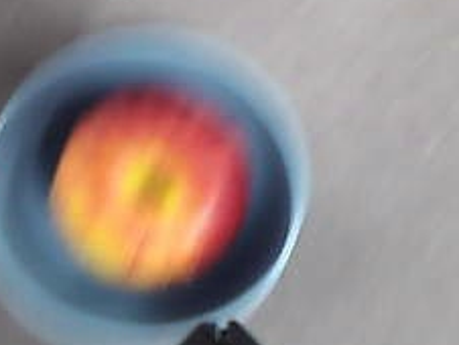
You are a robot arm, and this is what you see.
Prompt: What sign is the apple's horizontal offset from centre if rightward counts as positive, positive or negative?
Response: negative

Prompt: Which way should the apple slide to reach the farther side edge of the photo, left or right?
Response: right

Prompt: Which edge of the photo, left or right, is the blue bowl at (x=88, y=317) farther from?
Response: right

